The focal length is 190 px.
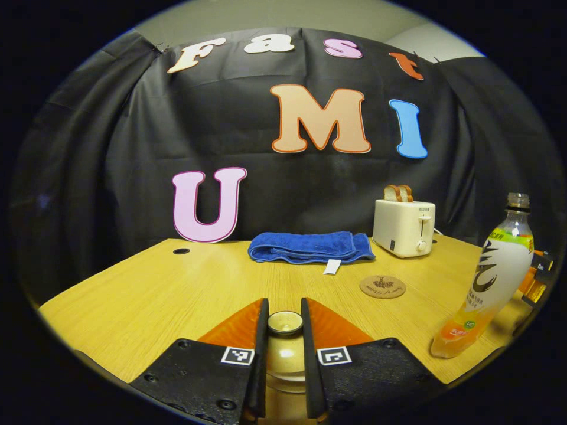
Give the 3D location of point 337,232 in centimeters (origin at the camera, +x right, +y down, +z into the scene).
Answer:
(18.3, 7.8, 61.9)

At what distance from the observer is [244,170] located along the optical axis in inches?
26.66

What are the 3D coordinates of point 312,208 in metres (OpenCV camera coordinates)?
(0.110, -0.017, 0.704)

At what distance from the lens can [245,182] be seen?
27.08 inches

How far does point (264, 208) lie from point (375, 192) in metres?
0.436

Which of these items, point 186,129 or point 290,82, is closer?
point 290,82

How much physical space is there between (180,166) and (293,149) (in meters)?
0.473

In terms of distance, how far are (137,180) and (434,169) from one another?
130.2cm

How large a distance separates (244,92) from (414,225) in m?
0.792

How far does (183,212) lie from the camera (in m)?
0.687

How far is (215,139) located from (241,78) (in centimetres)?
32.9

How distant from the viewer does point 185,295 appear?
280 millimetres

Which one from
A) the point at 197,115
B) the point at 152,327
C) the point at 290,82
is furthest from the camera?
the point at 197,115

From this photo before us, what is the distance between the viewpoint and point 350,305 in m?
0.262

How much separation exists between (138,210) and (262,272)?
63.1 cm

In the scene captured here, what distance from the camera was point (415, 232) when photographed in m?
0.416

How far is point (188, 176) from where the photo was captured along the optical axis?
0.698 m

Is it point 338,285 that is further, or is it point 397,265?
point 397,265

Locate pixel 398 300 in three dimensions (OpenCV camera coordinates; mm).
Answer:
(200, 173, 253)

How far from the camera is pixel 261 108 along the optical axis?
60.9 centimetres

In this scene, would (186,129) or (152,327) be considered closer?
(152,327)

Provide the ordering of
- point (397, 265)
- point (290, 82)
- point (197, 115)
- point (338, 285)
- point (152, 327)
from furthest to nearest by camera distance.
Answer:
point (197, 115) → point (290, 82) → point (397, 265) → point (338, 285) → point (152, 327)

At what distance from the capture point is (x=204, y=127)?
654mm
